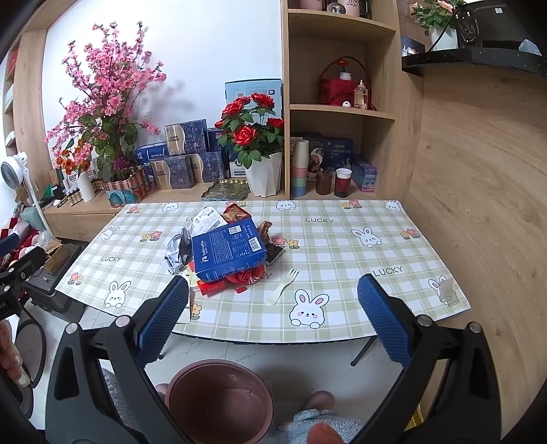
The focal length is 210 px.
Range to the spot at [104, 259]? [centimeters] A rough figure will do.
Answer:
52 cm.
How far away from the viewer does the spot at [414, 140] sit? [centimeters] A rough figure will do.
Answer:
67 cm.
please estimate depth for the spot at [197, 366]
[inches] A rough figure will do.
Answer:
16 in.
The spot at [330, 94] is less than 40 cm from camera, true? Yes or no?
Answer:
No.
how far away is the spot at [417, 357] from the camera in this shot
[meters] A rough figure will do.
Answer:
0.05 m.
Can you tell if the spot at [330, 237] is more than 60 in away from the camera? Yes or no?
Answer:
No.
